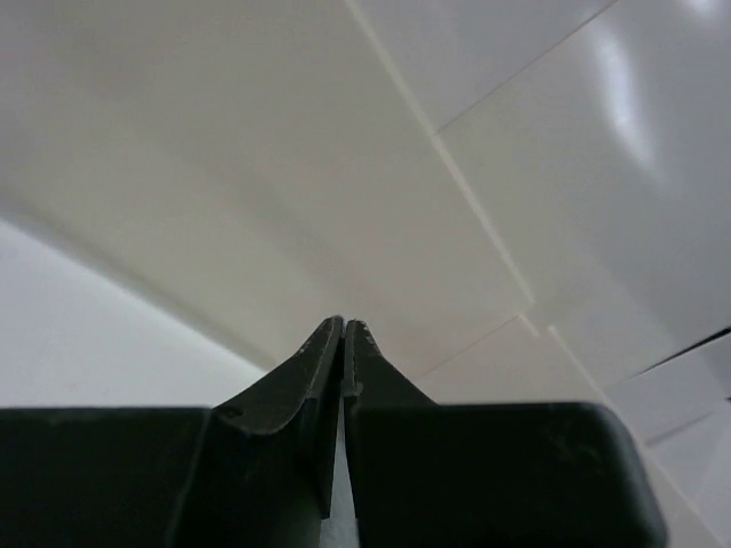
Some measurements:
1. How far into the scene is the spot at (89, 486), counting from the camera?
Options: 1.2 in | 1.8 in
1.2 in
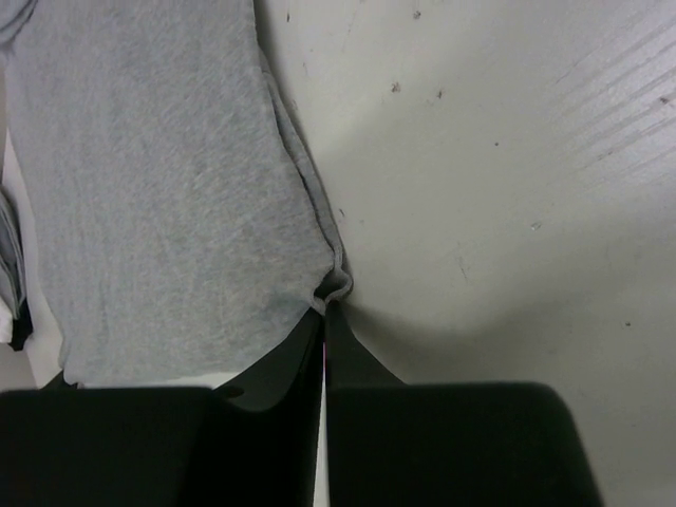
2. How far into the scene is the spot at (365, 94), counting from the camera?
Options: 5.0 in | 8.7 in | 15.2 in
5.0 in
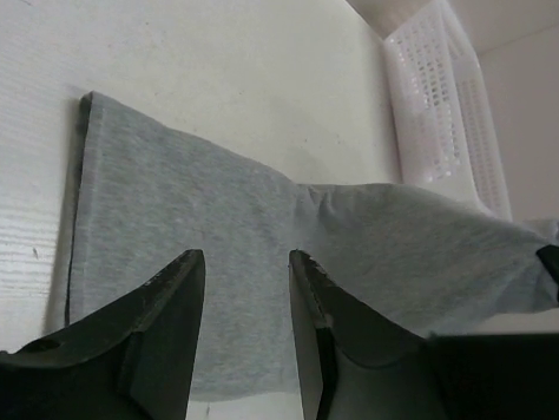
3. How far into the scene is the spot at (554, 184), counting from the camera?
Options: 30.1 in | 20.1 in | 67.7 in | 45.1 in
30.1 in
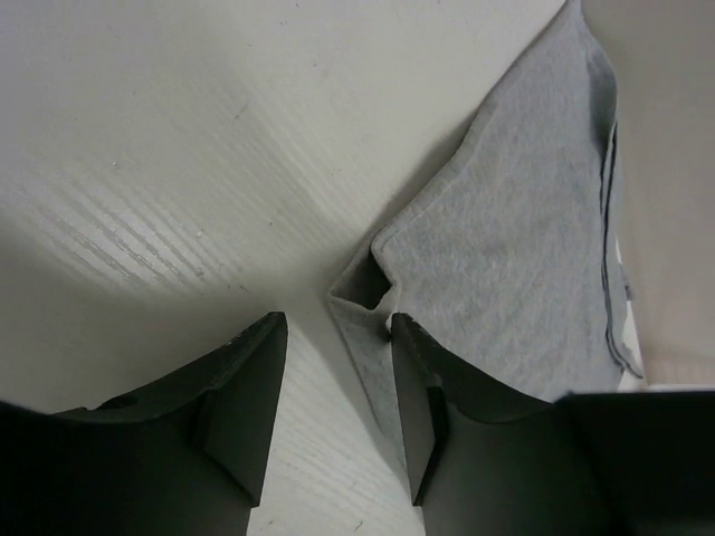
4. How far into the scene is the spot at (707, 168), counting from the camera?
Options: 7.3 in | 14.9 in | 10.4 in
14.9 in
